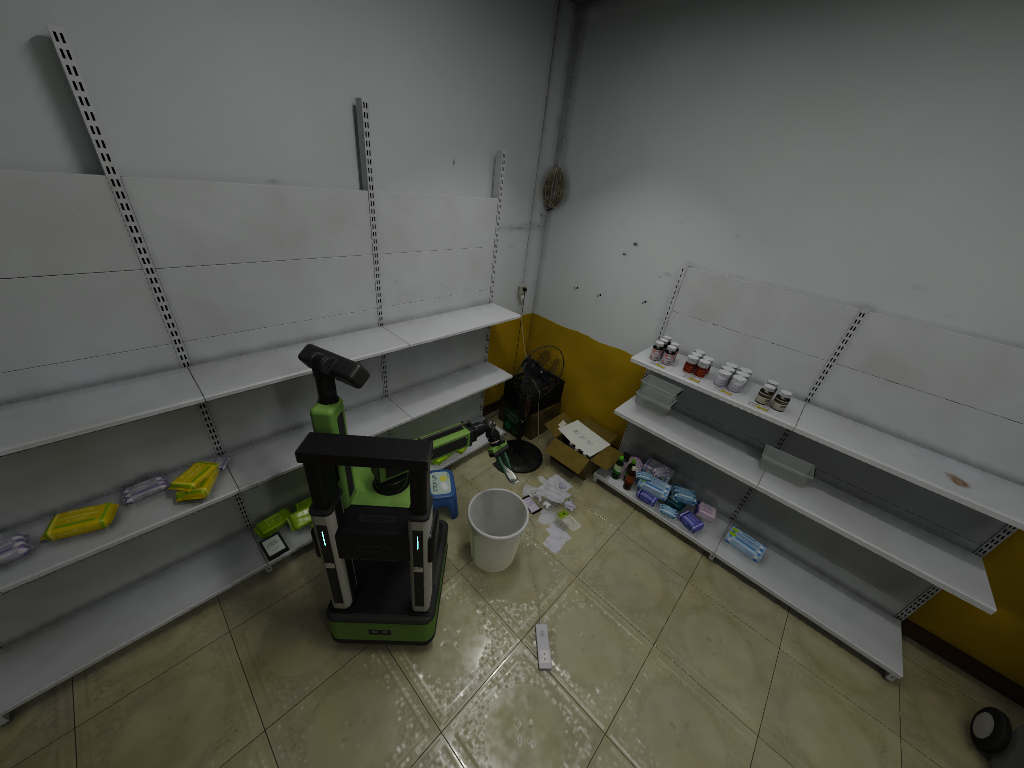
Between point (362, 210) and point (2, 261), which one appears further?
point (362, 210)

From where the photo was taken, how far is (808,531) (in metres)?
2.243

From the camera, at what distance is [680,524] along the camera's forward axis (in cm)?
246.9

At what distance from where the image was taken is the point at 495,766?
1445 mm

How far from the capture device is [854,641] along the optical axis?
1.924 meters

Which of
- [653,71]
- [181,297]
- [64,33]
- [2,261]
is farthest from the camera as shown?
[653,71]

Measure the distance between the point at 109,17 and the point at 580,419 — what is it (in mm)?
3234

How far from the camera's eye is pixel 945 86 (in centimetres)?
145.7

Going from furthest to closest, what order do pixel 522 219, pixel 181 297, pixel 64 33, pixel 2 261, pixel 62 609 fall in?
pixel 522 219, pixel 62 609, pixel 181 297, pixel 2 261, pixel 64 33

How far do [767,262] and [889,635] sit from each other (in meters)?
2.154

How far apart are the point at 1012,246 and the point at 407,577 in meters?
2.980

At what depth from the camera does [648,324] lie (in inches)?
102.39

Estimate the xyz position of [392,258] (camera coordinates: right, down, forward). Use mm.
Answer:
(-668, -702, 2016)

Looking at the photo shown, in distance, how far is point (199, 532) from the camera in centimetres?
188.8

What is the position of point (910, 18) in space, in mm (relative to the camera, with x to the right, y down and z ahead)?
(1620, -1486, 1465)

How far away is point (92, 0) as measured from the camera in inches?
42.56

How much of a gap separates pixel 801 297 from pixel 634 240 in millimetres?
1043

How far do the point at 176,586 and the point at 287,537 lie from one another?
482 mm

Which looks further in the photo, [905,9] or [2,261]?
[905,9]

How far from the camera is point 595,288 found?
2.805 meters

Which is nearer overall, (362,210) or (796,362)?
(362,210)

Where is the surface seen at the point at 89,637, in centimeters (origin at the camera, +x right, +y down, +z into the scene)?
(-183.1, 109.9, 156.3)

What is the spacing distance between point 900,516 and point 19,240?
12.625 ft
